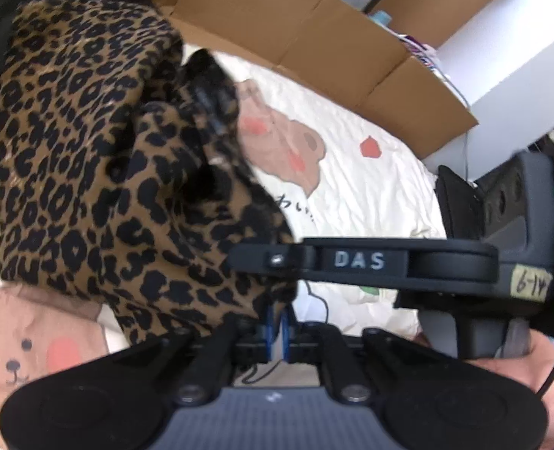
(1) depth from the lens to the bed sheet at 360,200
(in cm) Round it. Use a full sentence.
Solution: From the viewpoint of this photo, the bed sheet at 360,200 is 46 cm away.
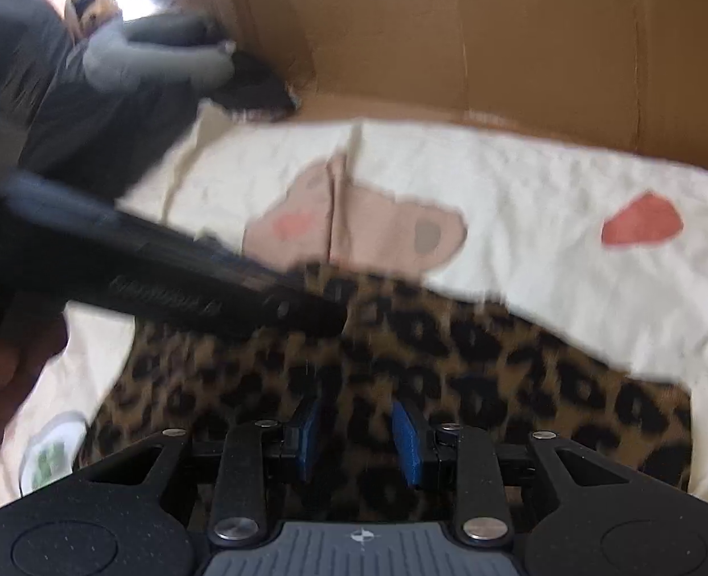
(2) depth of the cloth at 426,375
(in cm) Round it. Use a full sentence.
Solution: From the viewpoint of this photo, the cloth at 426,375 is 18 cm away.
